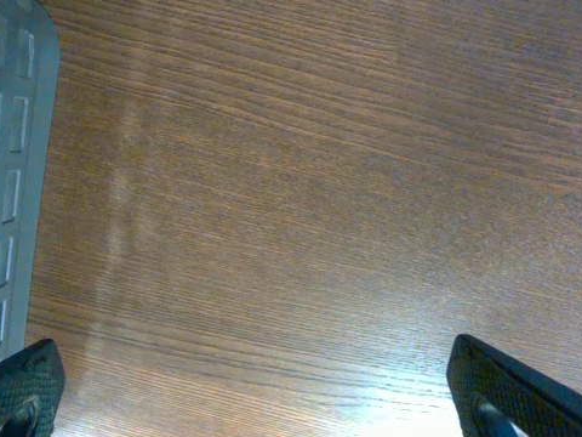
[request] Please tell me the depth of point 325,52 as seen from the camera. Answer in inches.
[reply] Point 325,52 appears at a camera distance of 9.0 inches.
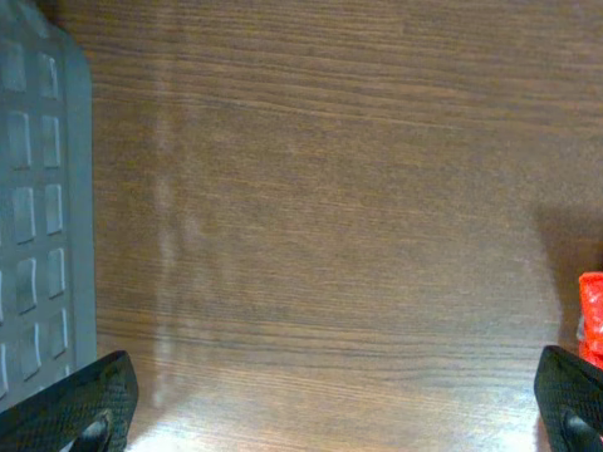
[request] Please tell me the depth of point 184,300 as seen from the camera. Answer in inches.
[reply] Point 184,300 appears at a camera distance of 11.3 inches.
